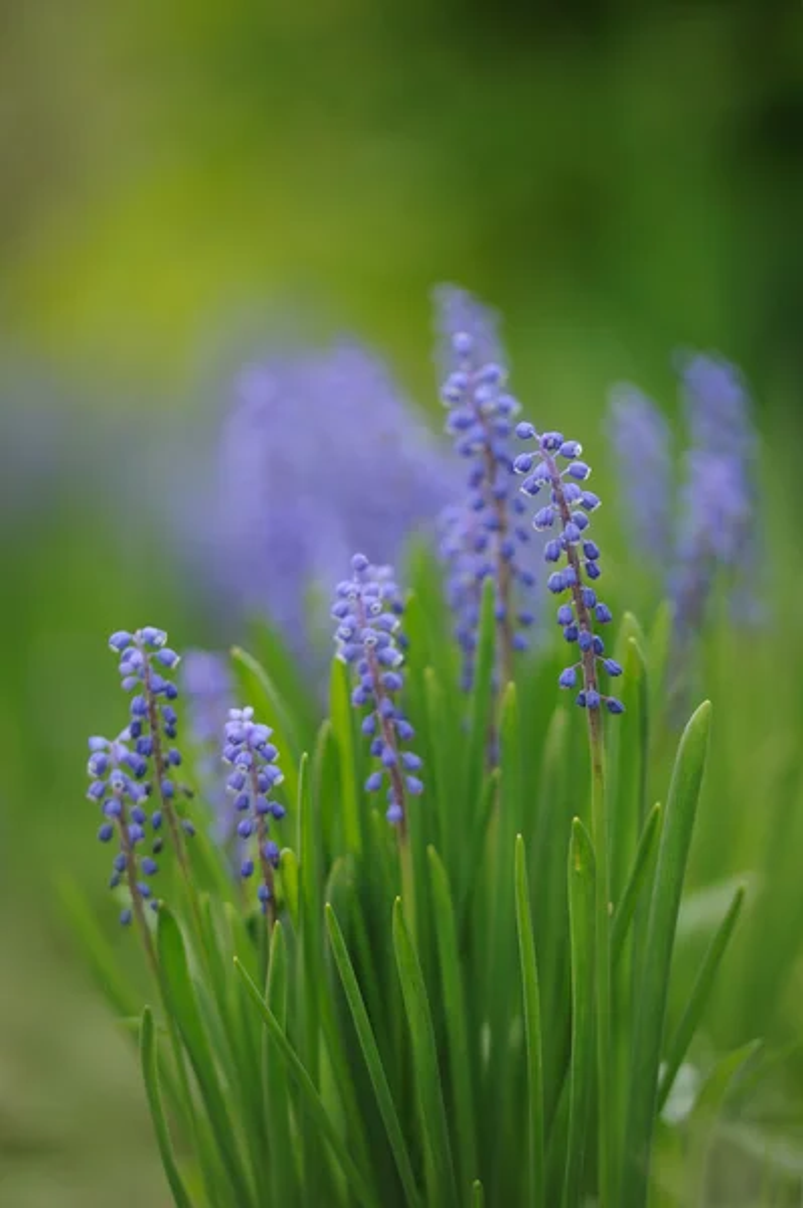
The vector from the grape hyacinth flower at [582, 671] to the green leaf at [580, 1007] has a length of 5.5 centimeters.
A string stretched from the blade of grass at [455, 1017] to the point at [721, 840] would measure 14.8 centimeters.
The point at [415, 890] has a depth from the camera of 38.6 centimeters.
The point at [437, 711] and the point at [717, 552] sit about 11.9 centimeters from each other.
As far as I can tell, the green leaf at [580, 1007] is 36.1 centimeters from the camera.
In camera coordinates, the blade of grass at [455, 1017] has a depth of 37.6 centimeters.
The grape hyacinth flower at [582, 671] has a depth from the camera of 37.5 centimeters.
